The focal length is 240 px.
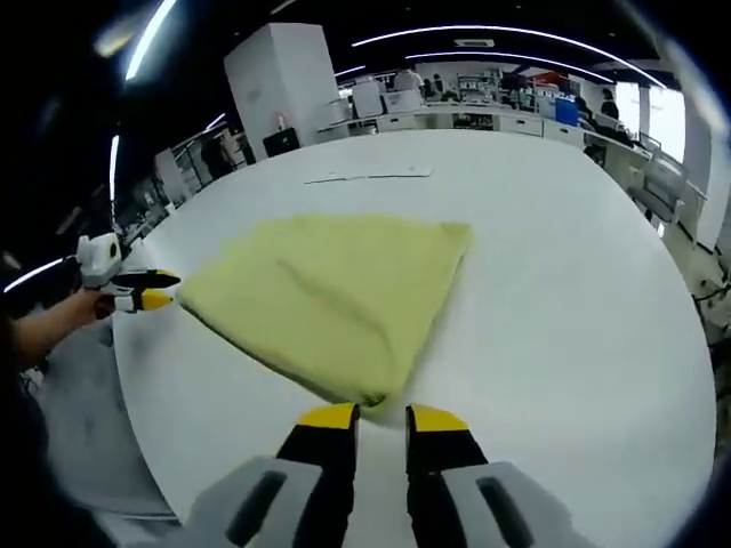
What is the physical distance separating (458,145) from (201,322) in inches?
27.30

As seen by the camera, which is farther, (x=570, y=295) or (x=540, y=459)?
(x=570, y=295)

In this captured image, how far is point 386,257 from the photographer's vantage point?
239 millimetres

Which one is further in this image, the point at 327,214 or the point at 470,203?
the point at 327,214

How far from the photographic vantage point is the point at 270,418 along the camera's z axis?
0.466 feet

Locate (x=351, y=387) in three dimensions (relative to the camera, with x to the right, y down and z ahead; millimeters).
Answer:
(-17, 62, 150)

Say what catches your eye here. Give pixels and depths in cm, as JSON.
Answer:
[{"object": "garment", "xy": [343, 280], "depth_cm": 22.9}]

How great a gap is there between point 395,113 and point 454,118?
9.343 feet

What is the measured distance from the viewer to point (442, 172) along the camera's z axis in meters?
0.396

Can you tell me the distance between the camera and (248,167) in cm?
124.1

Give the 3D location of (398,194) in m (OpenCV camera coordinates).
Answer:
(0.032, -0.153, 0.352)

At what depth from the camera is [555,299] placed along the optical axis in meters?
0.162

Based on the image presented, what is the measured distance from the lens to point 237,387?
0.164m

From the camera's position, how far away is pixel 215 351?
0.197m

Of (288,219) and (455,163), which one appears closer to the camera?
(288,219)

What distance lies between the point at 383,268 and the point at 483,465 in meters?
0.191

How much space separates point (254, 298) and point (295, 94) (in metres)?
2.967

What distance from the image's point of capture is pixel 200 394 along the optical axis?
0.162 metres
